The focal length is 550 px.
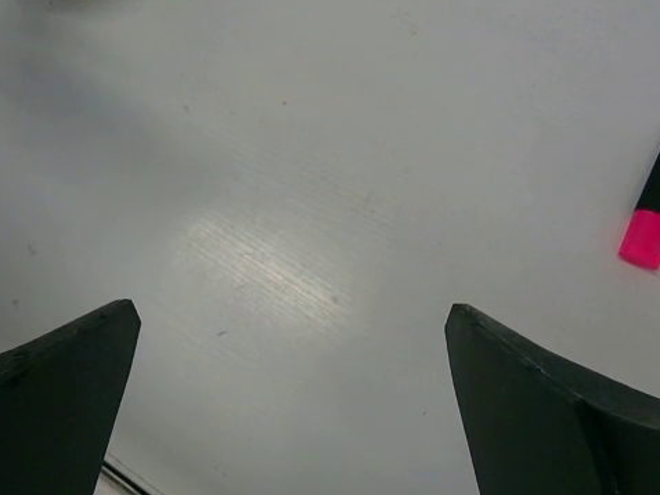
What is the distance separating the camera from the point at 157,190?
0.405m

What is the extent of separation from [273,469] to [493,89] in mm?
308

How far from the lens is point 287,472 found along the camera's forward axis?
1.143 feet

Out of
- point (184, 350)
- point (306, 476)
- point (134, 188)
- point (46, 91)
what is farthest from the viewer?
point (46, 91)

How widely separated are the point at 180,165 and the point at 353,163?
0.131m

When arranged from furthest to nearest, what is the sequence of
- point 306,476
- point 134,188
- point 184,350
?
1. point 134,188
2. point 184,350
3. point 306,476

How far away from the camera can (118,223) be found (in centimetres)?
40.1

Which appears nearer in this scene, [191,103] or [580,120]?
[580,120]

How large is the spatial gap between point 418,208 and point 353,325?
94 millimetres

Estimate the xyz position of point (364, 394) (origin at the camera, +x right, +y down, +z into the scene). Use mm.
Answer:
(22, 96, 356)

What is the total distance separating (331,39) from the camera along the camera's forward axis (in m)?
0.423

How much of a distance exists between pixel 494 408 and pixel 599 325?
10.99 inches

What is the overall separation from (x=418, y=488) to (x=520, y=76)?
0.295 meters

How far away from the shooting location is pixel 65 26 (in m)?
0.449

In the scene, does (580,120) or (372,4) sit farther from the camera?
(372,4)

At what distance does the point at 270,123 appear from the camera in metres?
0.410

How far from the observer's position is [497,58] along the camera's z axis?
40.7 centimetres

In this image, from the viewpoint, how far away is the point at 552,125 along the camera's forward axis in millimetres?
391

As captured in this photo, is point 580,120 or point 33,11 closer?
point 580,120

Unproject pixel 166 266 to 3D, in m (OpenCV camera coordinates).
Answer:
(-0.118, 0.014, 0.389)

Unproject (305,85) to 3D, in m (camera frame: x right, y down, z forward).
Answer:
(-0.019, -0.125, 0.415)

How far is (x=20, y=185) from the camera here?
0.416 meters

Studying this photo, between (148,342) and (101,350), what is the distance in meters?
0.265
